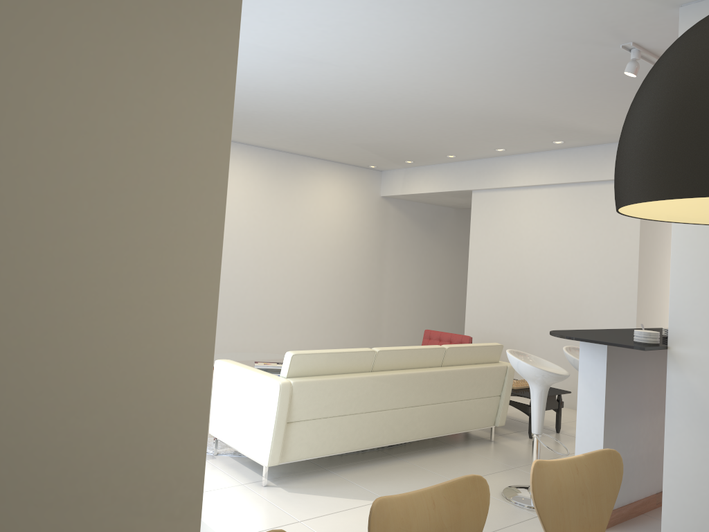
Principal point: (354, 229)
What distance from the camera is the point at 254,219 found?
887 cm

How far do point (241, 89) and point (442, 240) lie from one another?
6188 mm

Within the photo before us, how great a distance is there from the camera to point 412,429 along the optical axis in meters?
5.00

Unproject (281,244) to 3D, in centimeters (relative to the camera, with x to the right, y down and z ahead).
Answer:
(-109, 22, 914)

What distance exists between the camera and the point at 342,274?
9863 millimetres

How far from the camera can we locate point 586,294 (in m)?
7.40

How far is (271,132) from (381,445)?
14.6 ft

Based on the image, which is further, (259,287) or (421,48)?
(259,287)

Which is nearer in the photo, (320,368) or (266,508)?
(266,508)

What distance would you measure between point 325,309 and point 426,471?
5042 mm

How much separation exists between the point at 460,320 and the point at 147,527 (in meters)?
10.0

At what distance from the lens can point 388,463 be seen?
4.89 meters

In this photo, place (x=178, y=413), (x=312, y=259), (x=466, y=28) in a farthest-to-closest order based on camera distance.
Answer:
1. (x=312, y=259)
2. (x=466, y=28)
3. (x=178, y=413)

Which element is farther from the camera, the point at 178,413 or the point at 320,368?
the point at 320,368

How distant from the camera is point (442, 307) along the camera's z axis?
1133 centimetres

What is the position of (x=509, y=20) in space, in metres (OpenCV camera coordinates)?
(1.01, -1.35, 3.97)

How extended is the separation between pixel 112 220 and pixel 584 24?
3.28 metres

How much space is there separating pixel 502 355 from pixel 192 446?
6.75 m

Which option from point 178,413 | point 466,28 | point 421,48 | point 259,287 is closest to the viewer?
point 178,413

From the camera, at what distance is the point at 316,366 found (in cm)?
438

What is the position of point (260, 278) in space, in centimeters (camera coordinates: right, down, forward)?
(-137, 70, 892)

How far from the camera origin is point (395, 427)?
16.0 ft

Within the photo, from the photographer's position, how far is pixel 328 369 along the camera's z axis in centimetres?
446
